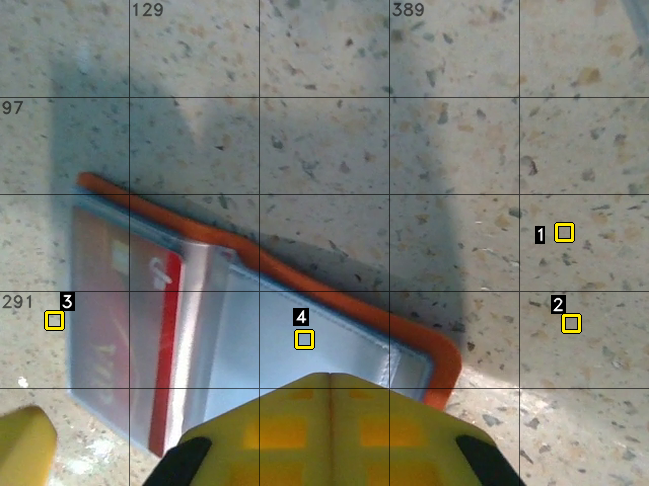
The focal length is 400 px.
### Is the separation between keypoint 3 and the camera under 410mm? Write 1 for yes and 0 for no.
1

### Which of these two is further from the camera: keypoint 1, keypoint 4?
keypoint 4

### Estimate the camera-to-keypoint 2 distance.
89mm

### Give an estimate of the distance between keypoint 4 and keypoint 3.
139mm

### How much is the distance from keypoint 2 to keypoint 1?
21mm

